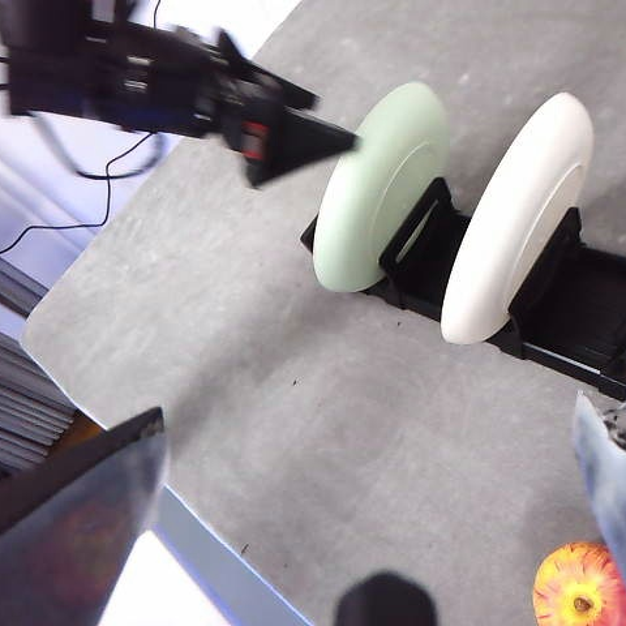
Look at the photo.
[request] Does the direction the gripper faces take it within 0.02 m of the green plate near (381, 189)? (Y/N)
[reply] Y
[request] Fingertips: closer than 0.3 m to the rack near (574, 314)? (Y/N)
[reply] N
[request] Should you shift left or right to be lined up with the apple near (579, 587)?
[reply] right
[request] how far is the green plate near (381, 189) in front of gripper along the direction its pointing
(Unit: meters) Just the number.
[reply] 0.354
[request] what is distance of the apple near (579, 587) to the camera
(Unit: meters) Just the number.
[reply] 0.054
